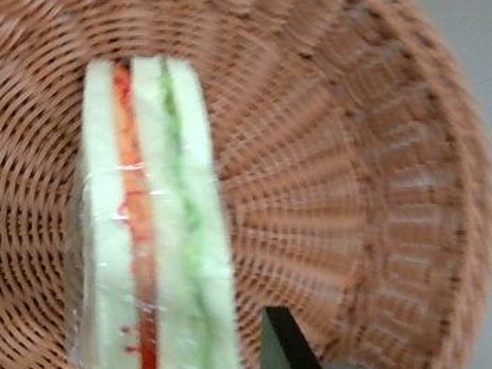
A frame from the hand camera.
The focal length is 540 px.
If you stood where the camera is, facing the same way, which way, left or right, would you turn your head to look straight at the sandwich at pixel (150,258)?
left
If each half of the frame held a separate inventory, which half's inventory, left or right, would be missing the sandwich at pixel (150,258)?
right
